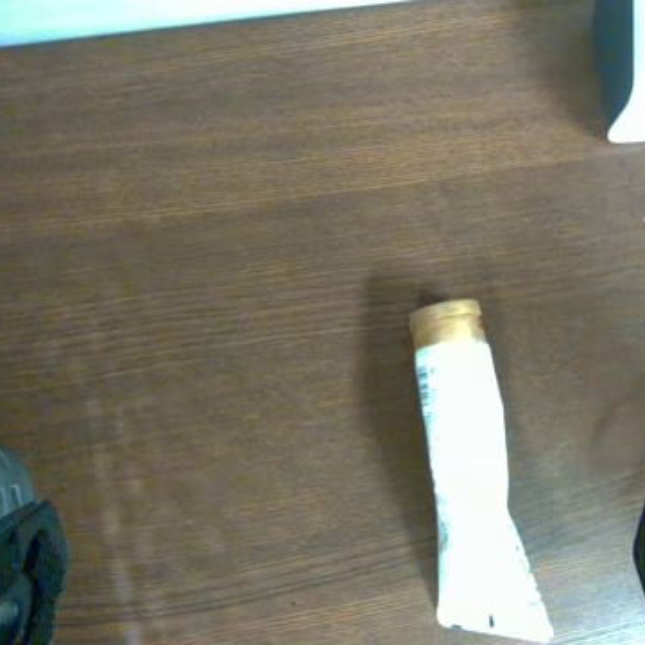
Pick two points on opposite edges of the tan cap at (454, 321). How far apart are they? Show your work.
Real span ≈ 4.6 cm
Endpoints: (410, 327), (480, 319)
Apparent span = √((480 − 410)² + (327 − 319)²) = 70 px
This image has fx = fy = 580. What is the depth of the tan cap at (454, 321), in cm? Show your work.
Depth = focal length × real span ÷ apparent span = 580 × 4.6 ÷ 70 = 38.1 cm
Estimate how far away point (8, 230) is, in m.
0.41
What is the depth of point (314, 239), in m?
0.43
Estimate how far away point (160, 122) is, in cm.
43.2
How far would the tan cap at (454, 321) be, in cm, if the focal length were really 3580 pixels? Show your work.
Depth = focal length × real span ÷ apparent span = 3580 × 4.6 ÷ 70 = 235.3 cm
